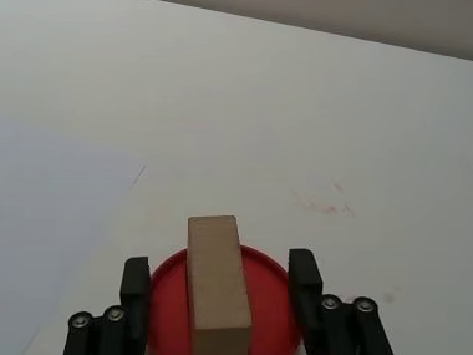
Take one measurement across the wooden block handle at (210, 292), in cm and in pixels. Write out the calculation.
Physical size ≈ 1.7 cm
Edges: (190, 294), (247, 291)
Size in pixels = √((247 - 190)² + (294 - 291)²) = 57 px
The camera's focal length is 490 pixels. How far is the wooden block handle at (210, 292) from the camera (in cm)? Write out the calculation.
Distance = focal length × physical size / size in pixels = 490 × 1.7 / 57 = 14.6 cm
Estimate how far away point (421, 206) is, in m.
0.258
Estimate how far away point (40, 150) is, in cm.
27.6
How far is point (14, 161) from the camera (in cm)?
27.0
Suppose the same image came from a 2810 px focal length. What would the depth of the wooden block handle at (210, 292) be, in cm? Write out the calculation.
Distance = focal length × physical size / size in pixels = 2810 × 1.7 / 57 = 83.8 cm
